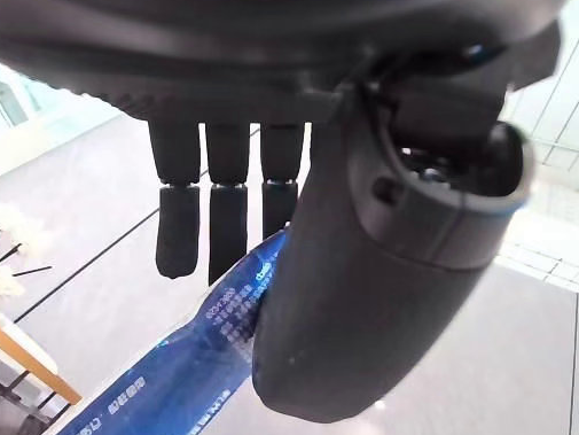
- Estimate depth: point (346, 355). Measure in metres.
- approximately 0.072 m
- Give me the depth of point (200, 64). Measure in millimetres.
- approximately 47 mm
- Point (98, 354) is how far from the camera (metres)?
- approximately 0.677 m
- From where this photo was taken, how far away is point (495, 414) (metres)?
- approximately 0.685 m
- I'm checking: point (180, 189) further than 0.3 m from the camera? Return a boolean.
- false
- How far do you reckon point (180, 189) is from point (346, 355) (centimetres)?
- approximately 9.8 cm
